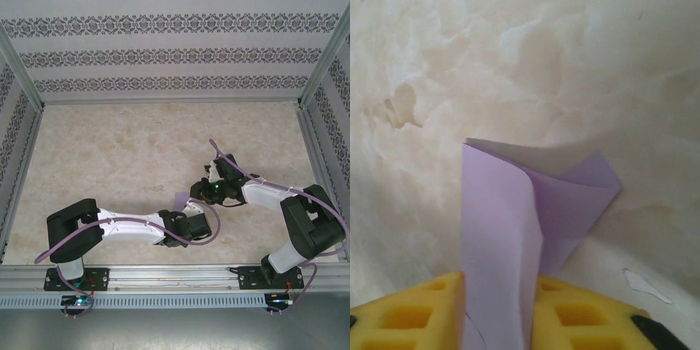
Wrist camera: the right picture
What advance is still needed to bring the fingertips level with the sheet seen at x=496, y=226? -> The along-axis distance from the fingertips to the sheet seen at x=496, y=226 works out to 5.1 cm.
